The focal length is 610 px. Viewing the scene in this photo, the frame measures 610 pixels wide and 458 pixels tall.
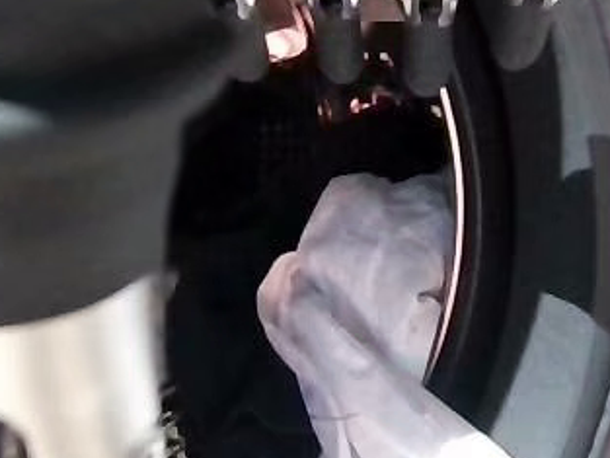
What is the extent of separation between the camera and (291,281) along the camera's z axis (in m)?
0.300

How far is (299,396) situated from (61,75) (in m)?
0.250

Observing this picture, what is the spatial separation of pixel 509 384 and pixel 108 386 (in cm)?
17.8

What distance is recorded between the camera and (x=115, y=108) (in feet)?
0.193

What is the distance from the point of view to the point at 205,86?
6.7 centimetres

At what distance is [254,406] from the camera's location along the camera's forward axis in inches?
11.23

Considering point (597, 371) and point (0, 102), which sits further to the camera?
point (597, 371)

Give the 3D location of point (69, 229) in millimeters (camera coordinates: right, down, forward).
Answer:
(-24, 0, 64)

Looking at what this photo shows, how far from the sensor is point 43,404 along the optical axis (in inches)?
2.97

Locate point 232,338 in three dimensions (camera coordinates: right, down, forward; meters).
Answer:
(-0.035, 0.054, 0.307)

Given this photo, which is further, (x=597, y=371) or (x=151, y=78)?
(x=597, y=371)

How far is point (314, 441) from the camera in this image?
281 millimetres

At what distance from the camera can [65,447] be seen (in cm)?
7.9

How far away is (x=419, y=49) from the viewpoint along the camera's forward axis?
161 mm

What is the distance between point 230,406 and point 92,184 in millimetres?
243

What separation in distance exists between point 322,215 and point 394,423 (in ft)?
0.353

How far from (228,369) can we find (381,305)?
0.086m

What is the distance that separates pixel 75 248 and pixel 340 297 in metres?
0.214

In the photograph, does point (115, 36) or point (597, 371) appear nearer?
point (115, 36)

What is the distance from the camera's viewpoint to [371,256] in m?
0.270

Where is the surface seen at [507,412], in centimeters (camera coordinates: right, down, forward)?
(7.5, 6.7, 22.0)
